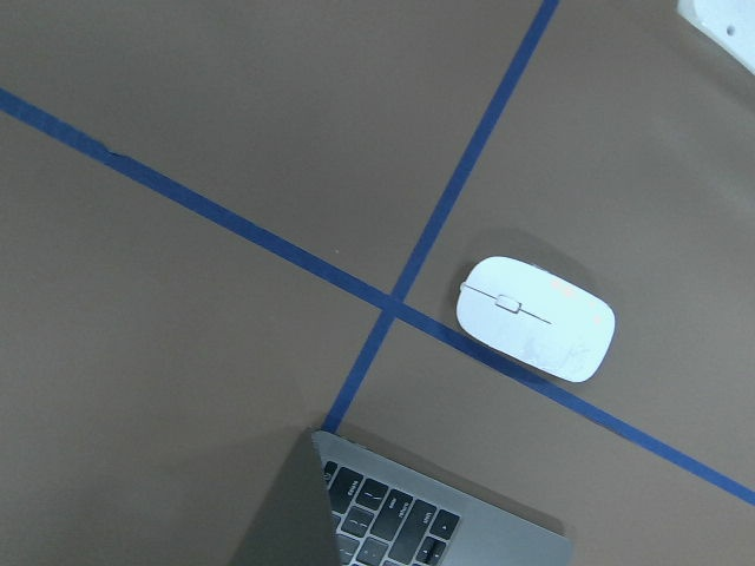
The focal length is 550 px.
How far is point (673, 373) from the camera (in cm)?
40.8
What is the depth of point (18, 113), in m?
0.28
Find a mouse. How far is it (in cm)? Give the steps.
Pixel: (536, 320)
Edge pixels: (514, 358), (554, 276)
Size in pixels = sqrt((554 - 514)^2 + (358 - 276)^2) = 91 px
Real size ≈ 5.8 cm
Distance = focal length * real size / size in pixels = 550 * 5.8 / 91 = 35.1 cm
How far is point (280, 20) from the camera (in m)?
0.31
